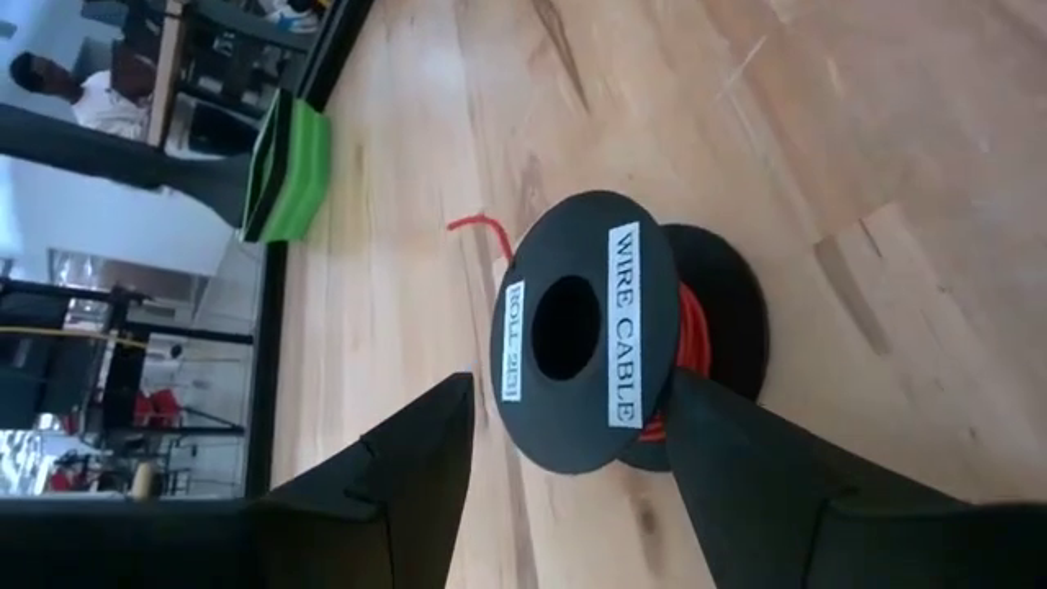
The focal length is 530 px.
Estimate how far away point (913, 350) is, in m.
0.099
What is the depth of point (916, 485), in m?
0.061
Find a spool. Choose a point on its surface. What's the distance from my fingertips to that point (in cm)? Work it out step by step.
Where the fingertips would meet: pixel (577, 392), depth ~ 11.0 cm
Spool: pixel (586, 308), depth ~ 13.5 cm
Forward = object depth - fingertip depth = 13.5 - 11.0 = 2.5 cm
Right of the fingertips ~ 0.5 cm
Down from the fingertips ~ -1.7 cm
Straight-line distance = sqrt(forward**2 + right**2 + down**2) = sqrt(2.5**2 + 0.5**2 + (-1.7)**2) = 3.1 cm
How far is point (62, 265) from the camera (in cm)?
400.5
